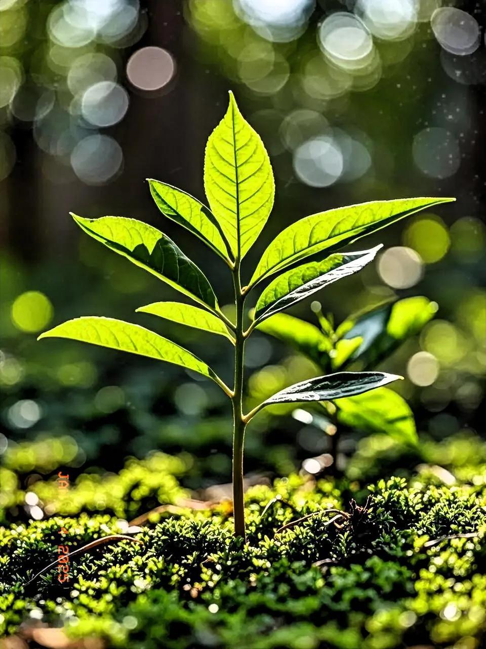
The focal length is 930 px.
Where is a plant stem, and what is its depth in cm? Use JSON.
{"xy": [237, 410], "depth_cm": 32.6}
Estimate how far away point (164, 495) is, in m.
0.42
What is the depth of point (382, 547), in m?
0.33
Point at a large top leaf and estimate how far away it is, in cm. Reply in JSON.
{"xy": [334, 231], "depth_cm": 31.9}
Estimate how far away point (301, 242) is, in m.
0.32
